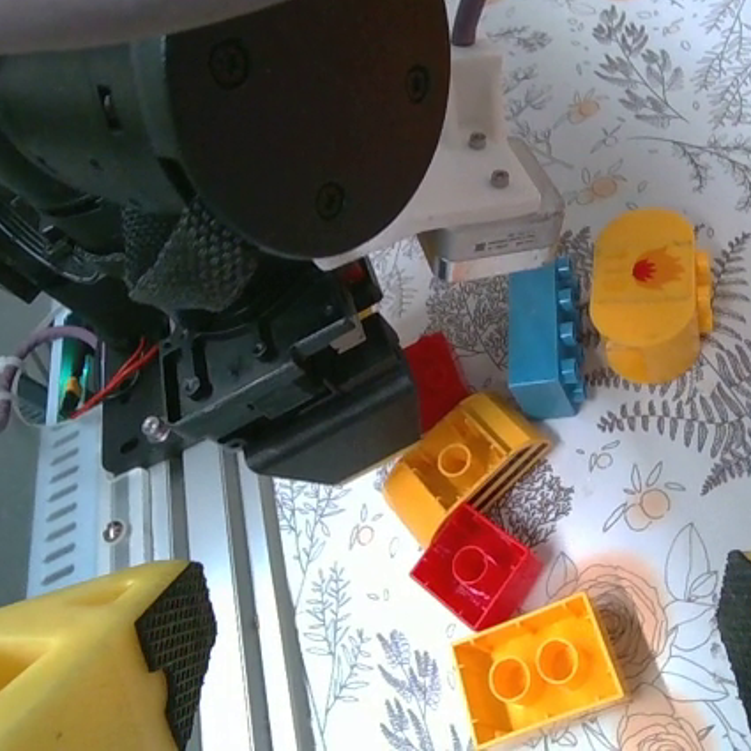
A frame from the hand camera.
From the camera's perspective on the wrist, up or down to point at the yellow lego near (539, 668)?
down
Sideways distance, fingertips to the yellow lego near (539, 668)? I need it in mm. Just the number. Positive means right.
24
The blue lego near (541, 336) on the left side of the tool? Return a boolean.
False
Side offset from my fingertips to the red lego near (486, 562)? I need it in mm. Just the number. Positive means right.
10
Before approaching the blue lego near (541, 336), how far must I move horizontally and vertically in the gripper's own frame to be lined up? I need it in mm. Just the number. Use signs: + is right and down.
(32, 42)
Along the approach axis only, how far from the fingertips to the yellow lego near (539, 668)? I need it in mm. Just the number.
76
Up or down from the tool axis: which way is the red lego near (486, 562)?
down
